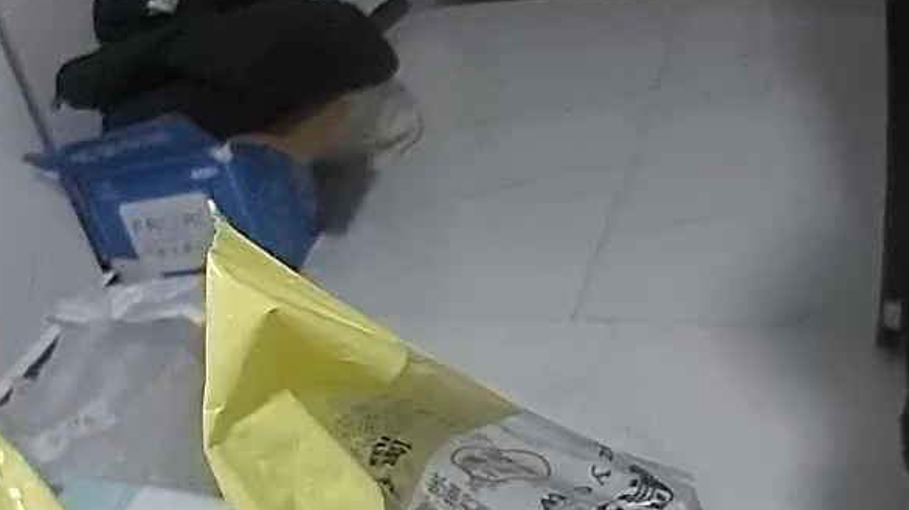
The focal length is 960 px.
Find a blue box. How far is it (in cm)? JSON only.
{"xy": [146, 186], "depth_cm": 131.3}
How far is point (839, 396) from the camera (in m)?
0.991
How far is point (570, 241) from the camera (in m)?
1.362
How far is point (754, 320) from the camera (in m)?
1.127
